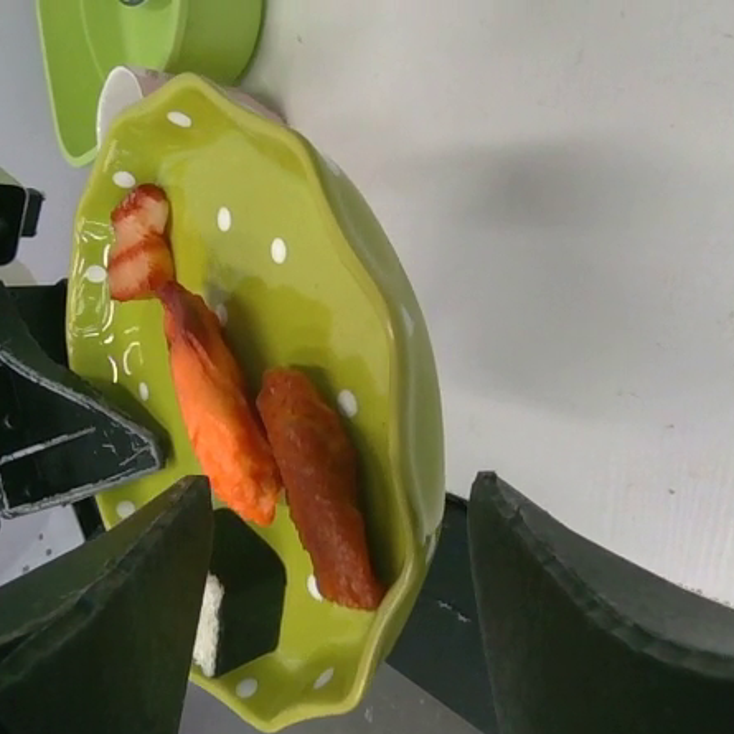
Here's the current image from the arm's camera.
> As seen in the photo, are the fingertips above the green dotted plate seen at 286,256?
no
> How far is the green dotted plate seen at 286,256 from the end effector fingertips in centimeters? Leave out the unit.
6.9
